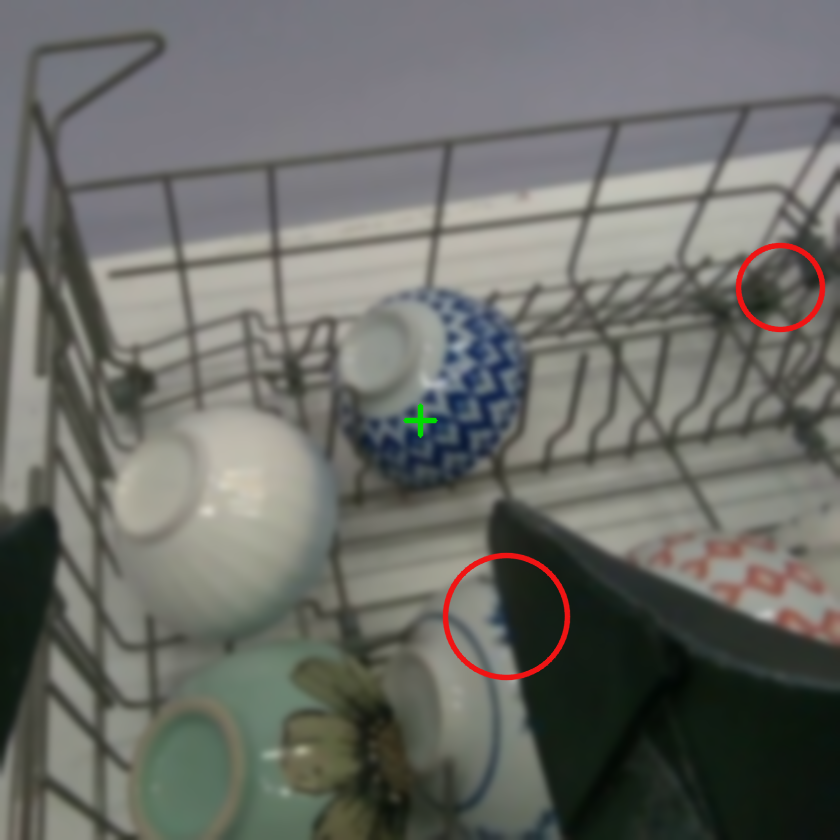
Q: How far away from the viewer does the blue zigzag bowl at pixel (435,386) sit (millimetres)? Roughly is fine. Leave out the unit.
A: 326
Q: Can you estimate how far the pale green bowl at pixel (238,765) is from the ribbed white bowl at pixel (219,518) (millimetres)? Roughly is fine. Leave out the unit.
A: 83
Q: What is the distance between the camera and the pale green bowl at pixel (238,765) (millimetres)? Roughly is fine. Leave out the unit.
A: 229
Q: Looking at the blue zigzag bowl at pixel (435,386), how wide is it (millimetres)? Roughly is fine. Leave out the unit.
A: 88
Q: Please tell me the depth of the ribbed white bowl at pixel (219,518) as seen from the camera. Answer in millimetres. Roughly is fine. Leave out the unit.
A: 271
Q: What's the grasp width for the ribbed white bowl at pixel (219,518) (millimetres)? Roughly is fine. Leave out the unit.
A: 86
